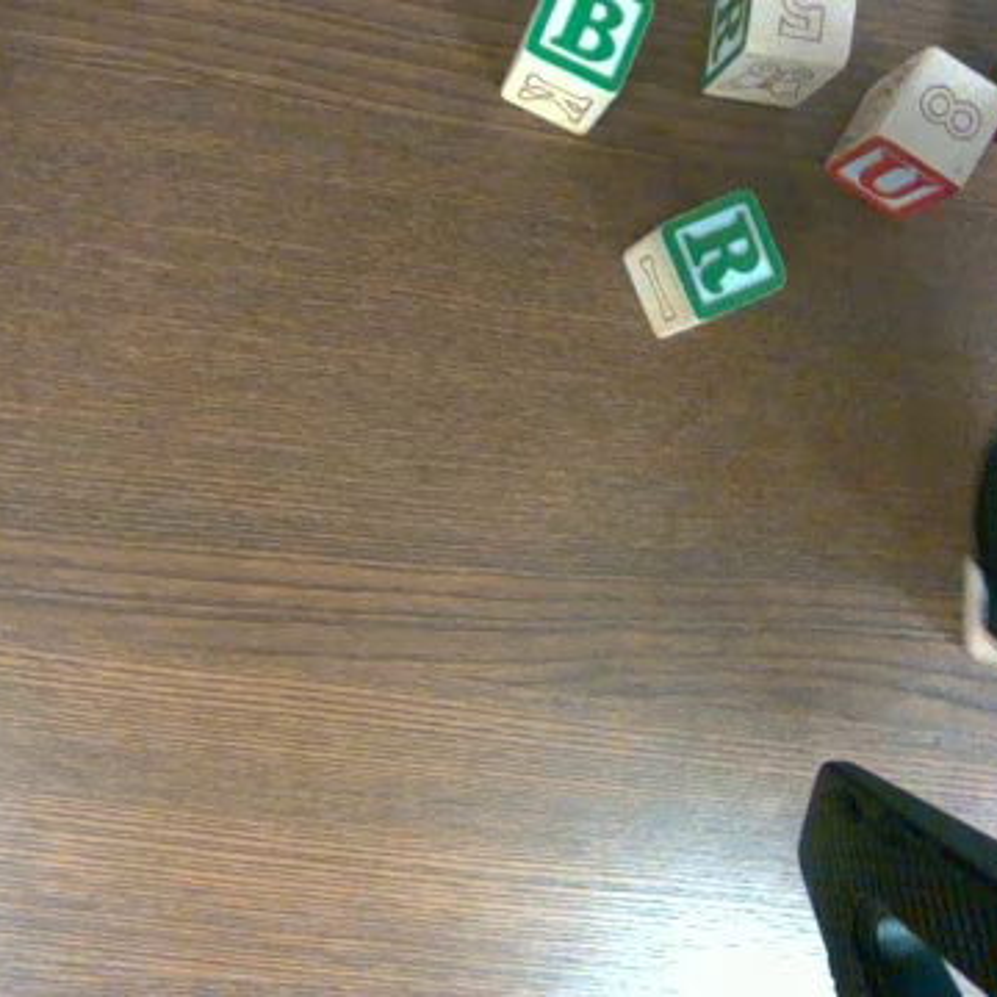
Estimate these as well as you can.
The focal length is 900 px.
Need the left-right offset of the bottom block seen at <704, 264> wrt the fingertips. Right 94 millimetres
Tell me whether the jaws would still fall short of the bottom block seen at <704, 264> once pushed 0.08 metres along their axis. Yes
